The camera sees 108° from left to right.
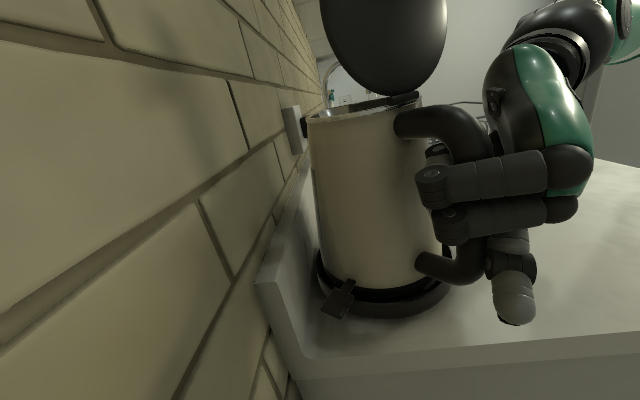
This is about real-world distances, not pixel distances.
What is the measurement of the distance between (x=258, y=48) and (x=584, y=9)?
0.339 m

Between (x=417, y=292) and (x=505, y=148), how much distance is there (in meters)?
0.168

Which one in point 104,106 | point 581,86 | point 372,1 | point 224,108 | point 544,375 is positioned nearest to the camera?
point 104,106

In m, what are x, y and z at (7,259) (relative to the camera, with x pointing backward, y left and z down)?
(-0.060, 0.081, 0.015)

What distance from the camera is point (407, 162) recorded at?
0.694ft

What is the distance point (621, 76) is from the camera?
1.914 meters

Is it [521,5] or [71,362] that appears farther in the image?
[521,5]

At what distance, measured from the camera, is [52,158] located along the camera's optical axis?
0.073 meters

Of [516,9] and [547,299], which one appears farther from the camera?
[516,9]

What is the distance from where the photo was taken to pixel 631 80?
6.088 ft

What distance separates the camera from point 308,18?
1.302 metres

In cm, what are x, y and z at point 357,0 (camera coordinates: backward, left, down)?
(-15.6, -2.5, -13.3)

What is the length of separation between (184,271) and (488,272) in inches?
7.68

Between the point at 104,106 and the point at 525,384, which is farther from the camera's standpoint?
the point at 525,384

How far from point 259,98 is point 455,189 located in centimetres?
25.4

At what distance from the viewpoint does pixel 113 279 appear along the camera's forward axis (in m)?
0.085

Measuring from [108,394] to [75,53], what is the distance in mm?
122

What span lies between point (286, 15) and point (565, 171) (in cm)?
84.2

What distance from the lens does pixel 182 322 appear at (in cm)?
11.3

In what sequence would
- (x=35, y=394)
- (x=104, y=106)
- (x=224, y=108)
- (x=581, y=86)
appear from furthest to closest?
(x=581, y=86), (x=224, y=108), (x=104, y=106), (x=35, y=394)

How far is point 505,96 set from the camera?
0.562 feet

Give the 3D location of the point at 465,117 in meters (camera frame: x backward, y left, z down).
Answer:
(-0.151, -0.094, -0.053)

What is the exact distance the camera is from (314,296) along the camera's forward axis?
11.78 inches
